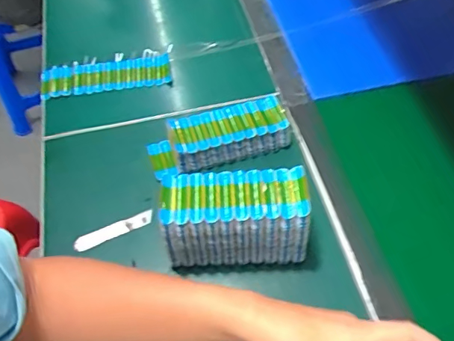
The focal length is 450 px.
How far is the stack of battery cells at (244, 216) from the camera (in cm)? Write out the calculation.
Opposite edges: (159, 221), (311, 211)
True size ≈ 16.9 cm
Size in pixels = √((311 - 159)² + (221 - 211)²) = 152 px
Depth = focal length · true size / size in pixels = 450 · 16.9 / 152 = 50.0 cm
